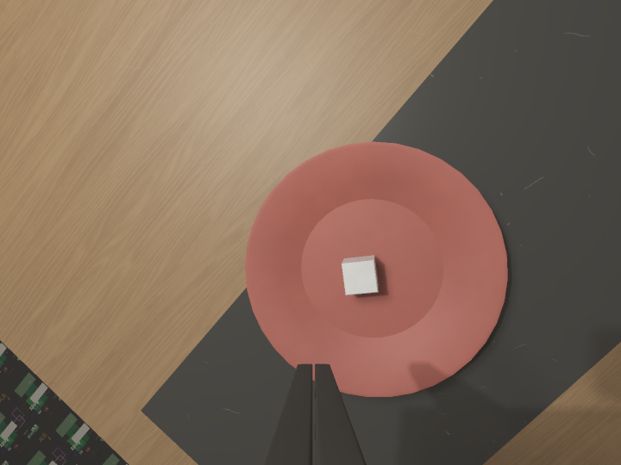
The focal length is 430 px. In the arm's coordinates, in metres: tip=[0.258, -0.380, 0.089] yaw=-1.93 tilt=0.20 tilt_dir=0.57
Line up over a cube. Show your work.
Cube: at (360, 275)
Going straight down, the gripper lands at: (345, 281)
Offset right in the picture: about 0.012 m
Offset up in the picture: about 0.011 m
Picture right, in the arm's axes = (cos(yaw), sin(yaw)) = (cos(-1.93), sin(-1.93)) = (-0.352, -0.936)
Picture up, in the arm's axes = (-sin(yaw), cos(yaw)) = (0.936, -0.352)
Move = offset right * picture right + offset up * picture up = 0.012 * (-0.352, -0.936) + 0.011 * (0.936, -0.352) = (0.006, -0.015) m
Goal = tip + move = (0.258, -0.380) + (0.006, -0.015) = (0.264, -0.395) m
Length of the move = sqrt(0.006^2 + (-0.015)^2) = 0.016 m
Lined up already (within 0.02 m)? 0.016 < 0.02, so yes
